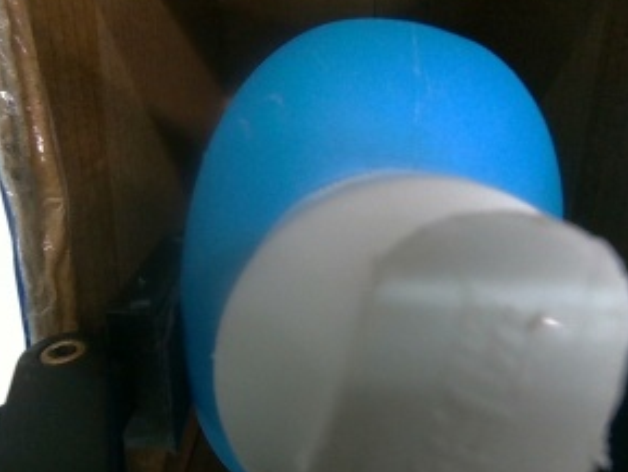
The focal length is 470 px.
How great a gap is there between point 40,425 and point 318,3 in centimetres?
21.5

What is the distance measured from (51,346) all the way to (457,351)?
0.189 feet

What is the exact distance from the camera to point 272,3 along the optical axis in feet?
0.723

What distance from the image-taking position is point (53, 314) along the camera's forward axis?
0.238 feet

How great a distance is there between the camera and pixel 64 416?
58 millimetres

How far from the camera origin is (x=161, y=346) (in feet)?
0.241

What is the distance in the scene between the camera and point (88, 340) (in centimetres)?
7.0

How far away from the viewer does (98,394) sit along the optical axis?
0.202ft

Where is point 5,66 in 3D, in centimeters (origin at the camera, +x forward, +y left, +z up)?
(6.0, 4.1, 2.3)

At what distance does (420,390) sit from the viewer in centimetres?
5.7

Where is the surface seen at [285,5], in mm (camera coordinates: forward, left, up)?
(221, 14, 110)

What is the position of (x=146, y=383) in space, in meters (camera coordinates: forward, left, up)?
(0.075, 0.027, -0.024)

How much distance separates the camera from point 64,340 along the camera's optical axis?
0.070 meters

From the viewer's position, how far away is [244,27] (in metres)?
0.223
